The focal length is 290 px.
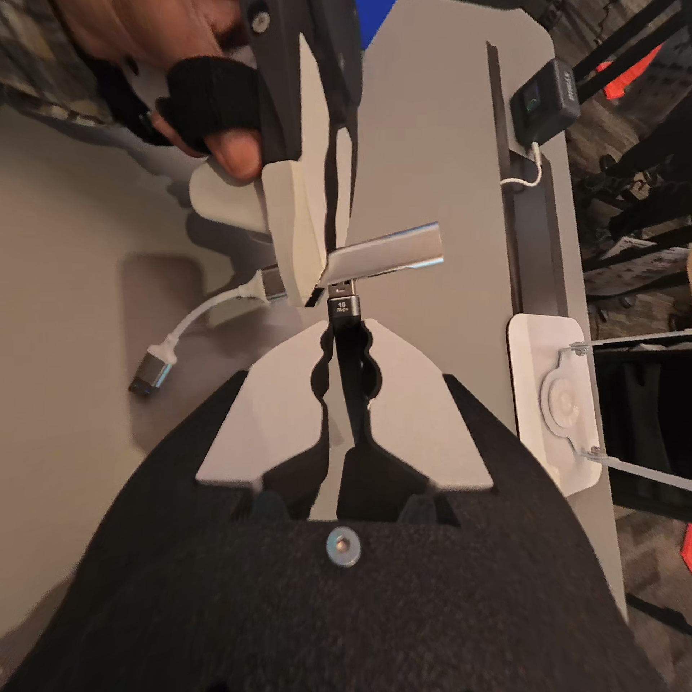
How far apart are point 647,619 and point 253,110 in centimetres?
302.2

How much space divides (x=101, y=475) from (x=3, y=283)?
0.122 metres

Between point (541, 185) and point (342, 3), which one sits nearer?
point (342, 3)

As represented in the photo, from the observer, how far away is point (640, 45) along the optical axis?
150.7 centimetres

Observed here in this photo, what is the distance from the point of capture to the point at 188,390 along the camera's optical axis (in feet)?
0.645

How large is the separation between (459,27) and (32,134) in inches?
19.62

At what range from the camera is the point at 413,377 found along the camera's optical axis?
93mm

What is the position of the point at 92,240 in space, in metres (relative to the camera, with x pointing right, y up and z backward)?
(-0.160, 0.066, -0.183)

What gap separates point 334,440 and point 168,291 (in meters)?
0.165

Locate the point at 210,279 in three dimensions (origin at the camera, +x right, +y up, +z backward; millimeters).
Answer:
(-99, 49, -212)

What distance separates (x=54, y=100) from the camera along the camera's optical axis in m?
0.147

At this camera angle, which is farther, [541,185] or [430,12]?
[541,185]

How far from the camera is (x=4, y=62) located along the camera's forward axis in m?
0.128

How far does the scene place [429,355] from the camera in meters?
0.295

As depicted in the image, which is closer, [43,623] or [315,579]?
[315,579]

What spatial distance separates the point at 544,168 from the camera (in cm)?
43.7

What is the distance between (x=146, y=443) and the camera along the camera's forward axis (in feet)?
0.599

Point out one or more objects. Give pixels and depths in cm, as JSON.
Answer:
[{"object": "black plug", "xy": [344, 309], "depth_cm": 13.0}, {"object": "silver connector", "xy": [151, 371], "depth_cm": 18.0}, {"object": "brushed silver metal hub", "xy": [389, 252], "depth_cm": 12.5}]
